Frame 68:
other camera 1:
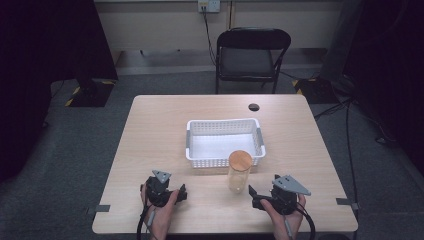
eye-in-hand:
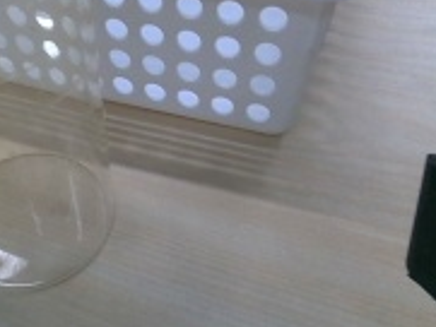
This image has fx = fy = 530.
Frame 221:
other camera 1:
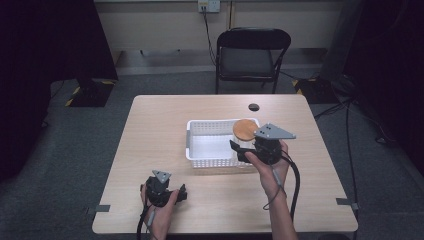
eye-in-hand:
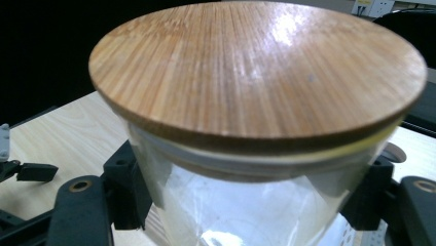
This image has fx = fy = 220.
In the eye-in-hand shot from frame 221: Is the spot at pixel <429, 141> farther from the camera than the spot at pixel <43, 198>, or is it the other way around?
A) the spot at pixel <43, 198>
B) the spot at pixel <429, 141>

B)

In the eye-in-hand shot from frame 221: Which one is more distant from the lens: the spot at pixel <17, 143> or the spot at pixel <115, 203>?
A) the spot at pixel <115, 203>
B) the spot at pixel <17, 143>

B)

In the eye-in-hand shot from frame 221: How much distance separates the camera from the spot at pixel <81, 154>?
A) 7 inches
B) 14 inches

B)

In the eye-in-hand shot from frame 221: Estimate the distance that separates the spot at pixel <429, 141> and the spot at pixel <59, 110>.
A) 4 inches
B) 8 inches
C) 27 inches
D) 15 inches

C)

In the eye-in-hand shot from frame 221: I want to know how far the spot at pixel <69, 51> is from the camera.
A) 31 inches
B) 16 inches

A)

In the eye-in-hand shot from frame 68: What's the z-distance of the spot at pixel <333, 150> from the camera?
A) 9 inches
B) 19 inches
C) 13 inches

A)

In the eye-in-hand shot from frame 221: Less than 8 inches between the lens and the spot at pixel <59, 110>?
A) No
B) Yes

A)

